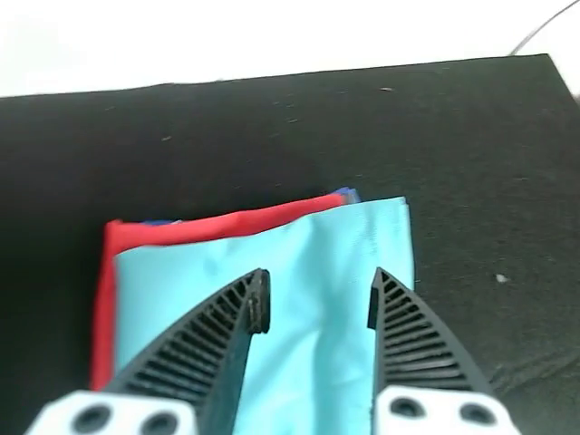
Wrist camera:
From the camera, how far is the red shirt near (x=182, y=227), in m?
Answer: Somewhere near 0.260 m.
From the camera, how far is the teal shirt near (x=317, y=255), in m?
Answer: Somewhere near 0.223 m.
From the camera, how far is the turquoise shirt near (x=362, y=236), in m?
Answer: Somewhere near 0.218 m.
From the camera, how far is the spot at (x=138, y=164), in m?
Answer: Somewhere near 0.331 m.
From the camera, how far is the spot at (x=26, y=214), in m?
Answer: Somewhere near 0.309 m.
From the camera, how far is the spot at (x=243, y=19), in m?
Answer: Somewhere near 0.358 m.
